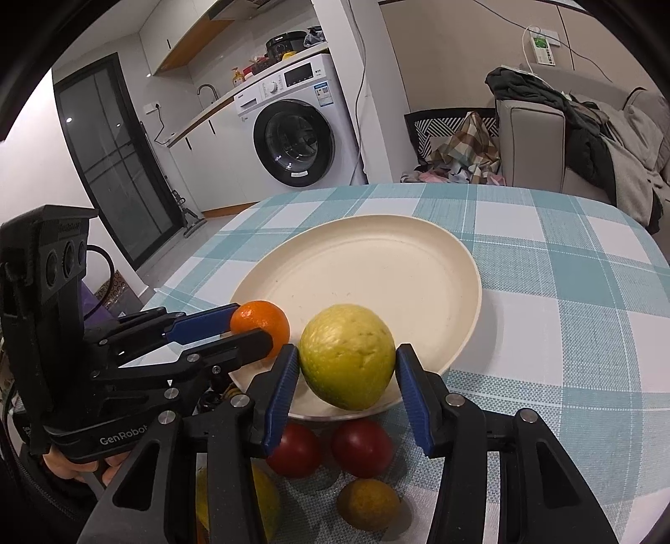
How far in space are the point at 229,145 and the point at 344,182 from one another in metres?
0.943

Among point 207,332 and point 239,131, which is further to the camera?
point 239,131

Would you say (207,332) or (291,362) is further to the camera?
(207,332)

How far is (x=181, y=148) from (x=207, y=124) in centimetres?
56.7

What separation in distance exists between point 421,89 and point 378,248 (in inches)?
63.86

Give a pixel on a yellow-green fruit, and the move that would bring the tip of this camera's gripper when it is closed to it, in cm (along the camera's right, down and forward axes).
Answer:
(347, 355), offset (-0.1, -1.0, -2.9)

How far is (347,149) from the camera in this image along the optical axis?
1138mm

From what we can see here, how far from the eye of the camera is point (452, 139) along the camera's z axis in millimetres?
1259

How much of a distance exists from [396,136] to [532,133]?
799 millimetres

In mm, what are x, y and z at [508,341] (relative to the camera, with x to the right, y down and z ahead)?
(112, 37, 151)

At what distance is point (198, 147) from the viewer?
1.606m

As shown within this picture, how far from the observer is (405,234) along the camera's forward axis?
0.808 feet

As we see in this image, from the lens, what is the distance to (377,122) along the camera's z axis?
39.50 inches

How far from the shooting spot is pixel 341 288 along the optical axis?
0.761ft

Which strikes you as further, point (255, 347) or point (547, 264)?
point (547, 264)

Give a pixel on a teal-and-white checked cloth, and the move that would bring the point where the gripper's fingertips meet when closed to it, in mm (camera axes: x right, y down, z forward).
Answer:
(565, 292), offset (183, -33, 28)

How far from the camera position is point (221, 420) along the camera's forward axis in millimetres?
63

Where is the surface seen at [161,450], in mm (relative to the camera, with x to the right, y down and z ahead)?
(-51, 45, 46)

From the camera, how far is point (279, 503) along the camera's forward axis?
0.095m
